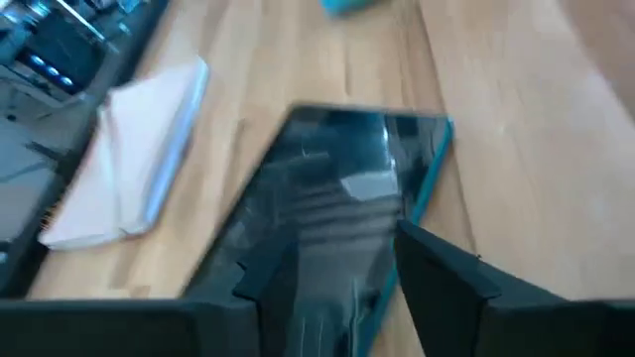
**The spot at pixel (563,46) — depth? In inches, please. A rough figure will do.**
approx. 6 in

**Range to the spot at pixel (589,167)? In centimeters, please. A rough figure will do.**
approx. 12 cm

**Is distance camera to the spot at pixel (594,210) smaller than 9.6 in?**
yes

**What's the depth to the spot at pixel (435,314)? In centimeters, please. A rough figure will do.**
approx. 7 cm

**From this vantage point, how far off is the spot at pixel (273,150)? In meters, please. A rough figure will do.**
approx. 0.20 m

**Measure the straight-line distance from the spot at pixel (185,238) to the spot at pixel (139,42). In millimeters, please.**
approx. 360 mm

